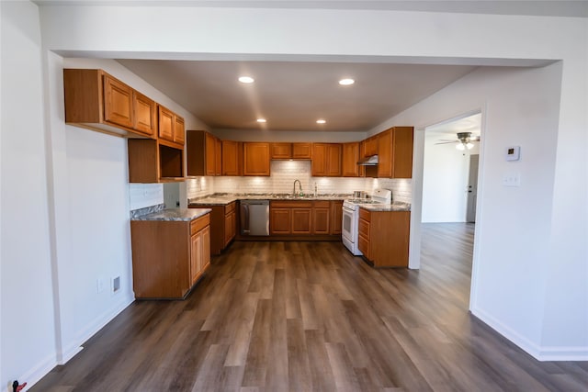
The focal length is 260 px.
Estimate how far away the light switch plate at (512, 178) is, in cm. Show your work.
Opposite edges: (503, 179), (520, 179)
Actual span ~ 14.4 cm
Apparent span = 520 - 503 = 17 px
Depth = focal length * actual span / apparent span = 260 * 14.4 / 17 = 220.2 cm
